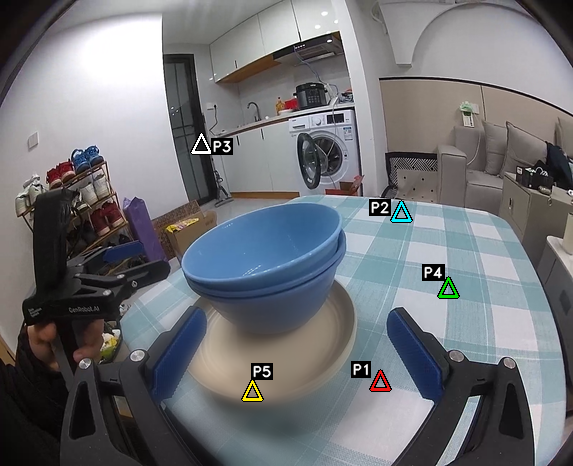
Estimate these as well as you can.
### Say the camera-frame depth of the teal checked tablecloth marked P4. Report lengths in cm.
26.4 centimeters

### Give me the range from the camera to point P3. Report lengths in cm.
234.6 centimeters

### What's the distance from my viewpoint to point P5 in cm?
16.9 centimeters

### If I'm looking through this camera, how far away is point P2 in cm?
52.0 centimeters

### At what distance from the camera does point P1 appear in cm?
17.5 centimeters

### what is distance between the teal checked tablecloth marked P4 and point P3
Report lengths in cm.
286.9 centimeters

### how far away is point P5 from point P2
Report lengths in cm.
52.1 centimeters

